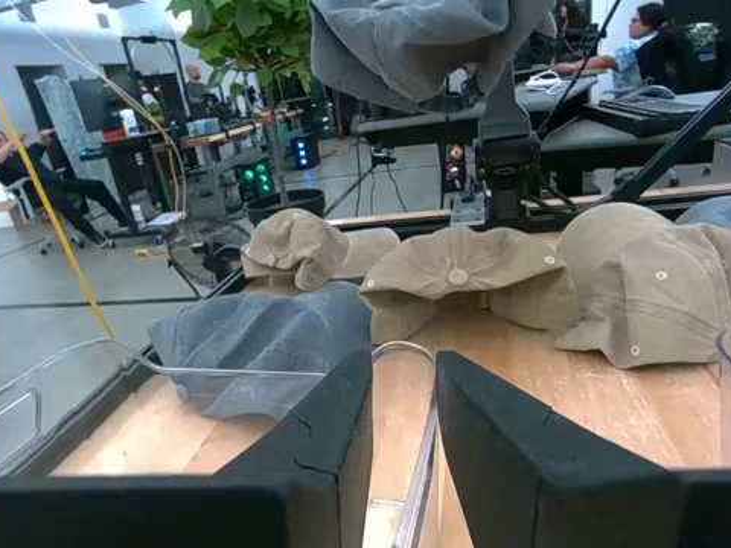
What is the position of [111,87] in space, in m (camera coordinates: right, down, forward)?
(-2.324, -1.710, 4.441)

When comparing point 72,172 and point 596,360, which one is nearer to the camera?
point 596,360

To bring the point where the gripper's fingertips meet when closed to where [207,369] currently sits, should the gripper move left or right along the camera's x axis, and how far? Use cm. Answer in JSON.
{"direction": "left", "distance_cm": 14.5}

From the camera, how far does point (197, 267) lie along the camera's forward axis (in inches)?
113.17

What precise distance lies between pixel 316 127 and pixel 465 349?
16.371 ft

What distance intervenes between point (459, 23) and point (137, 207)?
502.3 centimetres

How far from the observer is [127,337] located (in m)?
2.792

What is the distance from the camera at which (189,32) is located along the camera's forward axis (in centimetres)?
57.1

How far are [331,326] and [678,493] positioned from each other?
0.430 metres

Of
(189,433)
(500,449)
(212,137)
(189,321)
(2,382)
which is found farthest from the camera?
(212,137)

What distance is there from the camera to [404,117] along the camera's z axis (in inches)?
46.51

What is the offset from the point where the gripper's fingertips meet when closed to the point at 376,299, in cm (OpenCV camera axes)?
(0.3, 0.3, 34.4)

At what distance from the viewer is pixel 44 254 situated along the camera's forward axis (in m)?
4.762

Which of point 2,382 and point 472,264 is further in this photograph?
point 2,382

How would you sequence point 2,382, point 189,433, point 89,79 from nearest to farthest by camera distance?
1. point 189,433
2. point 2,382
3. point 89,79

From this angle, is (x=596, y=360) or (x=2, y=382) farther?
(x=2, y=382)

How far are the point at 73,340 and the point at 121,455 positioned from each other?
9.590 feet

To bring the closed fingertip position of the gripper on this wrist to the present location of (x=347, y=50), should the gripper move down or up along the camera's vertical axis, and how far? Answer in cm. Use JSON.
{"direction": "up", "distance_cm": 19.2}

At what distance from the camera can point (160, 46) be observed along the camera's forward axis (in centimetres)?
508.0

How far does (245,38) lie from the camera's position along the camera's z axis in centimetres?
57.2

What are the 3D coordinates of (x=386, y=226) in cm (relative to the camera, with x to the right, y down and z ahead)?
(3.4, -8.1, 83.5)

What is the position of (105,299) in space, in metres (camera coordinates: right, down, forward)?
(-1.830, 0.177, 3.408)

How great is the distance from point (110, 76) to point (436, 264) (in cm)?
525.6

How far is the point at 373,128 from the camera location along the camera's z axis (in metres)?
1.211

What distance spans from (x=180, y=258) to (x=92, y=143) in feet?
7.880

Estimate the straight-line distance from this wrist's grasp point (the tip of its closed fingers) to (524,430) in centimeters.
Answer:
4.4

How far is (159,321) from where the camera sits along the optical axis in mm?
469
